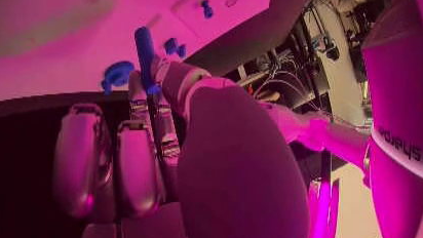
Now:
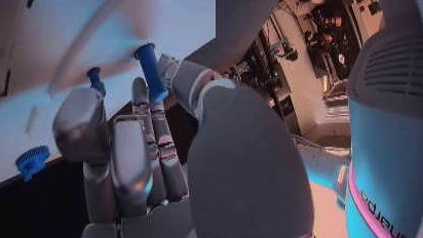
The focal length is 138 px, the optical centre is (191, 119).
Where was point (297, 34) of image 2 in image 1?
[339, 31]
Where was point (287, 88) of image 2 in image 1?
[327, 84]
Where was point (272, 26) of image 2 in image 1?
[314, 19]
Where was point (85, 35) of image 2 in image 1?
out of view
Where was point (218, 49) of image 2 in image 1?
[267, 21]
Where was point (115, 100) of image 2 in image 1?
[196, 39]
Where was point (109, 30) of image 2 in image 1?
out of view
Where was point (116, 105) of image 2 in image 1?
[193, 46]
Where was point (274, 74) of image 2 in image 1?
[313, 58]
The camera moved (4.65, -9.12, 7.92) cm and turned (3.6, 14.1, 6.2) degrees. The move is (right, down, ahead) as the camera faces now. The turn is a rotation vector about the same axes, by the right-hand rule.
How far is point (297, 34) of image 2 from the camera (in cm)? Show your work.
In image 1: (339, 31)
Lens distortion: too large to triangulate
Depth: about 187.7 cm
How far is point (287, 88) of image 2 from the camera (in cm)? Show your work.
In image 1: (327, 84)
Lens distortion: too large to triangulate
Depth: about 122.5 cm
